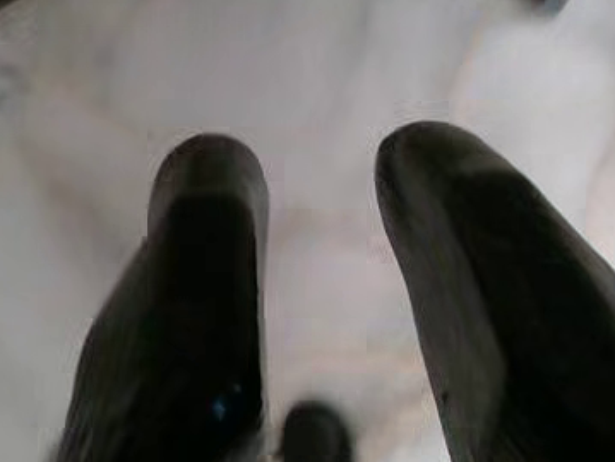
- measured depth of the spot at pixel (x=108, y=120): 27.7 inches.
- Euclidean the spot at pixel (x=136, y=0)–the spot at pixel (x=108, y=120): 5.4 inches.
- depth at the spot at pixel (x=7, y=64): 28.9 inches.
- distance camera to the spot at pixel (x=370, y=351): 24.9 inches.
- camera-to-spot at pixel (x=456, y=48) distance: 25.3 inches.
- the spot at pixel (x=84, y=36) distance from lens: 28.5 inches.
